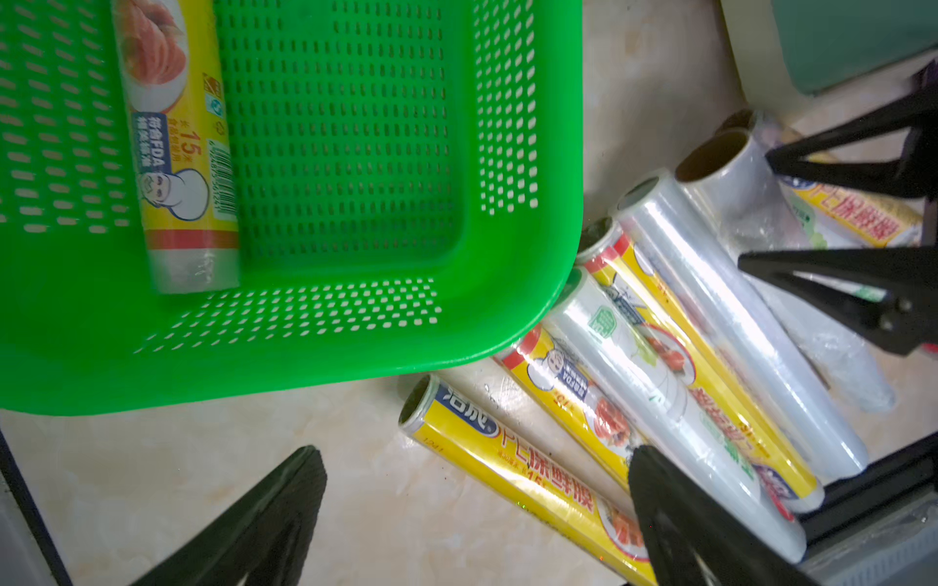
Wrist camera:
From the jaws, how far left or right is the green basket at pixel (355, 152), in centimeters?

Left 7.7 centimeters

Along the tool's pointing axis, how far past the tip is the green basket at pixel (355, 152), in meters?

0.166 meters

